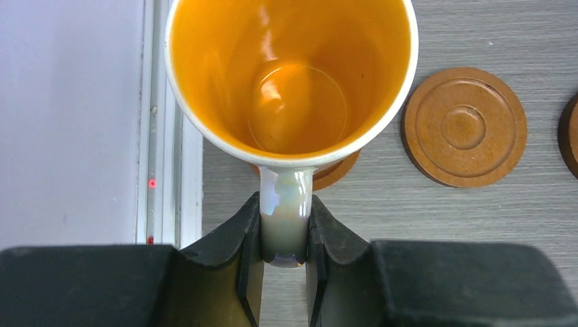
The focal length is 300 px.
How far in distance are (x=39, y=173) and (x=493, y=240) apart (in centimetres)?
38.8

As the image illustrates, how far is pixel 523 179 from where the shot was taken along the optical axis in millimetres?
266

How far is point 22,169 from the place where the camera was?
0.228 meters

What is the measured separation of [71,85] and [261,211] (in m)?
0.230

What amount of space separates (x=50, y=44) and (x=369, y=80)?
26.1 centimetres

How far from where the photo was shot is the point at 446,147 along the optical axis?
26.2 cm

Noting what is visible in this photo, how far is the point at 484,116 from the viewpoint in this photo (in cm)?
26.4

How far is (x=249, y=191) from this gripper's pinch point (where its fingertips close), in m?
0.123

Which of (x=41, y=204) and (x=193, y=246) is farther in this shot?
(x=41, y=204)

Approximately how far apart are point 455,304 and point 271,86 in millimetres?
142

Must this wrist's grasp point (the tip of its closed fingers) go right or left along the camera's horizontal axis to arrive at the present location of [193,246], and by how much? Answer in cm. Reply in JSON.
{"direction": "left", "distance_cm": 2.4}

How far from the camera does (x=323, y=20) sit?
129 millimetres

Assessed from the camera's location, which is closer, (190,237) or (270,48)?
(270,48)

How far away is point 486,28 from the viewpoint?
0.280 metres

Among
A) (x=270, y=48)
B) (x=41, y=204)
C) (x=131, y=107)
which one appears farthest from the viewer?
(x=131, y=107)

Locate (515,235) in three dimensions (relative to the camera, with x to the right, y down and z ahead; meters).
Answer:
(0.203, 0.063, 0.261)

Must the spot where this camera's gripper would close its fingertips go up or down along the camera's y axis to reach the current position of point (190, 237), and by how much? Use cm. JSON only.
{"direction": "down", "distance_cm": 4.7}

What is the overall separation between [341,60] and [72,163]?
0.237 meters

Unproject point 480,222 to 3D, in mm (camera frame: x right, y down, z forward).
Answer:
(173, 51, 262)

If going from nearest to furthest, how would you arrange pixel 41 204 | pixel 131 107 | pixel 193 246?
pixel 193 246 → pixel 41 204 → pixel 131 107

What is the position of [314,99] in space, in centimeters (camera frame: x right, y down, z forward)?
(1.4, -3.5, 15.8)

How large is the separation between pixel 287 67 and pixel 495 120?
0.215 metres

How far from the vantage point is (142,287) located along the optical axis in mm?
34

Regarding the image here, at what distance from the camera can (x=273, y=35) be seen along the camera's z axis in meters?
0.138

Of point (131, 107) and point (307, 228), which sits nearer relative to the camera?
point (307, 228)

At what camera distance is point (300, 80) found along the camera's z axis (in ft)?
0.518

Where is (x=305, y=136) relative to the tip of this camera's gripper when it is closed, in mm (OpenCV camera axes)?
(11, -33, 7)
